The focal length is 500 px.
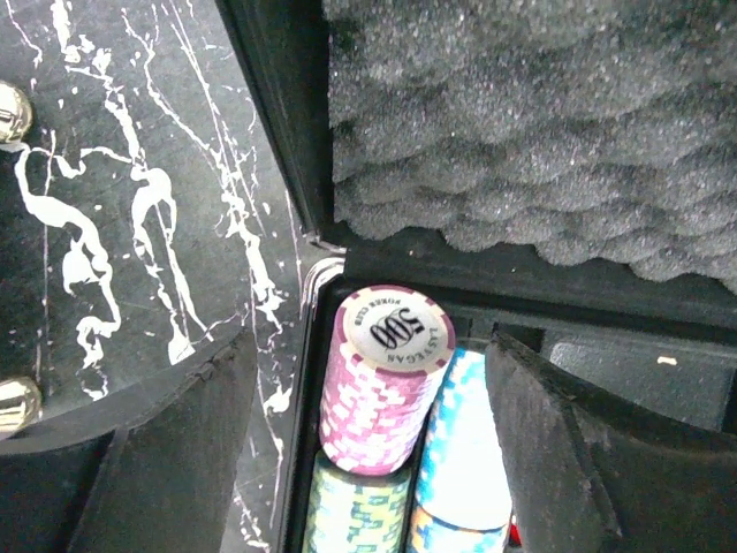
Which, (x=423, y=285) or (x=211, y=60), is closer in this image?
(x=423, y=285)

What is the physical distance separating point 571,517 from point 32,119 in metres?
0.251

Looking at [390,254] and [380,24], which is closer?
[380,24]

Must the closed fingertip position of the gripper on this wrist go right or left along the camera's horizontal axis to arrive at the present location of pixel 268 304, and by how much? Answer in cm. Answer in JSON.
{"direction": "left", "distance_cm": 4.5}

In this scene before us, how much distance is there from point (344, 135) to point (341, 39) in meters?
0.036

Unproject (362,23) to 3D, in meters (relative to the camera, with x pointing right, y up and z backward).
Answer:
(-0.001, 0.039, -0.077)

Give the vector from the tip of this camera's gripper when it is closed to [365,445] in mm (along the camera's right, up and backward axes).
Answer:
(-1, -41, -28)

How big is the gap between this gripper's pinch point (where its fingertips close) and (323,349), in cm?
5.6

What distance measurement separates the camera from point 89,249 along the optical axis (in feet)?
0.734

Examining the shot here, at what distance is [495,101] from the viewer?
94 millimetres

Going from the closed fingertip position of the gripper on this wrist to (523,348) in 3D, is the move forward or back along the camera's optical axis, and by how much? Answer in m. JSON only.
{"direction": "back", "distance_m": 0.027}

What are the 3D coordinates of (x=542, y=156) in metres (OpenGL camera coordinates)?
(0.039, 0.027, -0.112)

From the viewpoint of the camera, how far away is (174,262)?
0.736 feet

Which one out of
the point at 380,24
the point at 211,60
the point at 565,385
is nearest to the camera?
the point at 380,24

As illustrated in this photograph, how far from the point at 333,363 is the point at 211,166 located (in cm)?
11.0

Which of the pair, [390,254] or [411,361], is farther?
[390,254]

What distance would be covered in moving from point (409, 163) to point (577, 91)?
5.5 cm

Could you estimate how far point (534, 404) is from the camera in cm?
10.2

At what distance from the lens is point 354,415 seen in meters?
0.169

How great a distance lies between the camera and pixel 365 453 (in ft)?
0.592

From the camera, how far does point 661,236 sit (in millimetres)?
158

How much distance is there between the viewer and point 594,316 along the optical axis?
0.185 metres

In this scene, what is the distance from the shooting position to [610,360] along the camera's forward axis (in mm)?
221

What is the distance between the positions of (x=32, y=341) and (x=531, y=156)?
0.755 feet

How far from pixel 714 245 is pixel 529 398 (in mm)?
89

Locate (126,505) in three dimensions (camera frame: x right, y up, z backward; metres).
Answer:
(-0.036, -0.034, -0.073)

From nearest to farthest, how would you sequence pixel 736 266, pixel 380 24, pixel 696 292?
pixel 380 24
pixel 736 266
pixel 696 292
